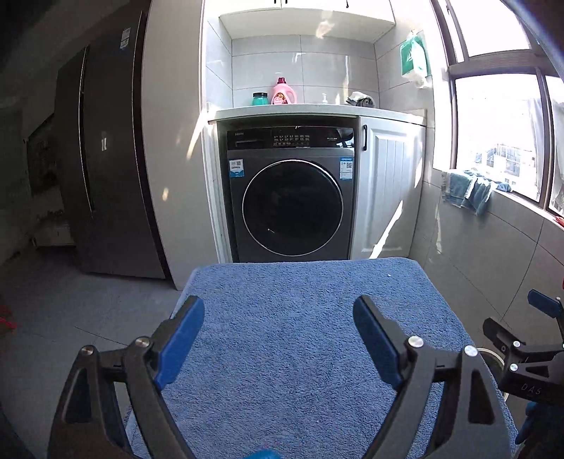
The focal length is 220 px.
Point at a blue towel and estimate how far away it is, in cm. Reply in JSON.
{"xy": [279, 371], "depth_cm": 28.0}
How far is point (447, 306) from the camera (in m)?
0.346
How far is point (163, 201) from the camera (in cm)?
94.7
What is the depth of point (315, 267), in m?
0.522
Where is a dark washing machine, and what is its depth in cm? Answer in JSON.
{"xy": [290, 176], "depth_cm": 94.6}
